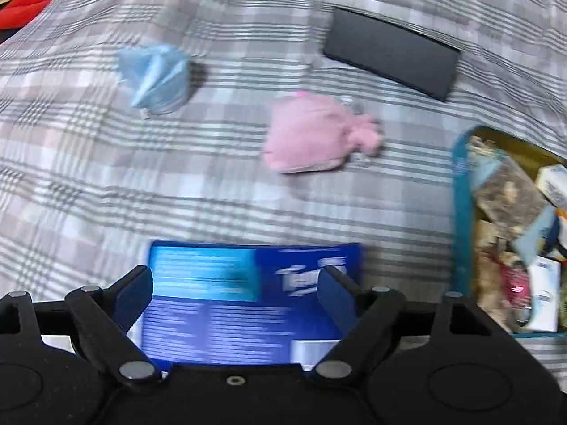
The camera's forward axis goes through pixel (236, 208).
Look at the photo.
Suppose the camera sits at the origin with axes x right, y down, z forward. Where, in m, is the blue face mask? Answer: (-0.089, -0.132, 0.341)
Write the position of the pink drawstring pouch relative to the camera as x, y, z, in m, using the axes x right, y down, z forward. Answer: (0.066, -0.053, 0.275)
